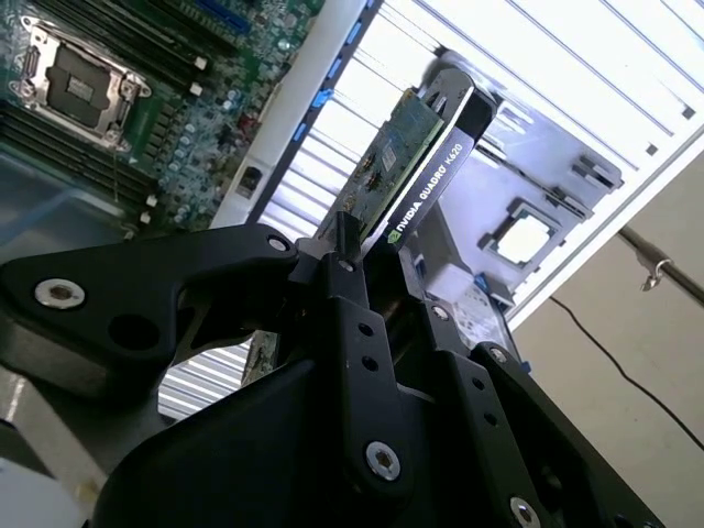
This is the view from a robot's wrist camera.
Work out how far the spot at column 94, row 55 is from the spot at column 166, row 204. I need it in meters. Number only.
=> 0.134
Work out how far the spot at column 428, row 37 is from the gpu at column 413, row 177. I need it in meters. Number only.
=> 0.288
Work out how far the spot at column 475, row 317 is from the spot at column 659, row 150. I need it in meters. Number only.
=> 0.241
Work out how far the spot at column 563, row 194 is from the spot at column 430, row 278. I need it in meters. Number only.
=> 0.200
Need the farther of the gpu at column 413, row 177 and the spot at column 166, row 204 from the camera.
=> spot at column 166, row 204
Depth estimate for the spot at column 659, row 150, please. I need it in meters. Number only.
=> 0.415
